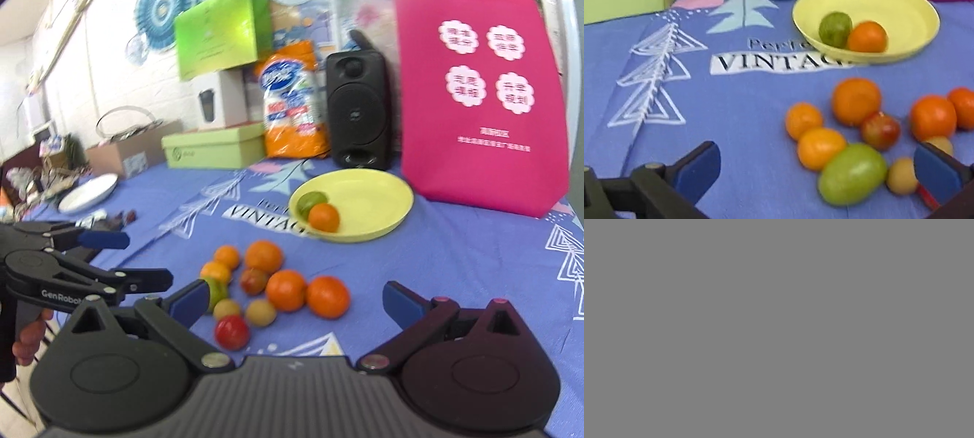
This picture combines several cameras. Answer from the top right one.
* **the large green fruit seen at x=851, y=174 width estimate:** 2 in
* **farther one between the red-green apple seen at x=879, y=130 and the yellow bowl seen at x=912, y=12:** The yellow bowl
